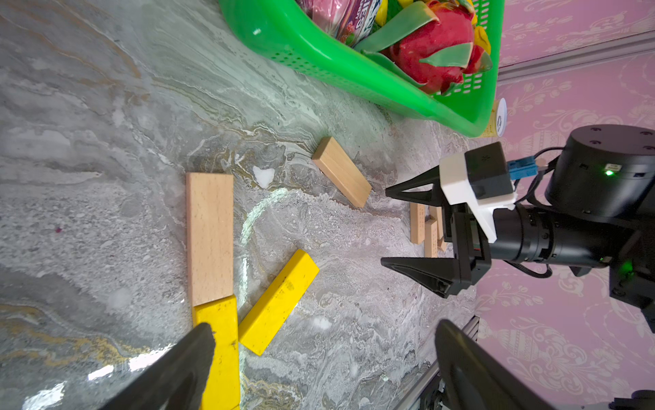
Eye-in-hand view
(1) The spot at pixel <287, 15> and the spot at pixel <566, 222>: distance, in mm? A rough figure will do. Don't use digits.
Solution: Two hundred ninety-two millimetres.
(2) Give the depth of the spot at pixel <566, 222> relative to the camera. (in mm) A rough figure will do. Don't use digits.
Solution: Two hundred nineteen millimetres.
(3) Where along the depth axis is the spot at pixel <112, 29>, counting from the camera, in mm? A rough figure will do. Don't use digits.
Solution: One hundred thirty-four millimetres.
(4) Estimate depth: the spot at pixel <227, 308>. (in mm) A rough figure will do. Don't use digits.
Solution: One hundred eighty millimetres.
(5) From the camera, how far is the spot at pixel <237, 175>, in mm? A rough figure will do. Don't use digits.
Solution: One hundred ninety-one millimetres.
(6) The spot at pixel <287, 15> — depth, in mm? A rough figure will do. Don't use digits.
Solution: One hundred two millimetres.
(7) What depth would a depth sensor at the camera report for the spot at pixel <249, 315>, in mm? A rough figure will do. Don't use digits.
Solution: Two hundred five millimetres.
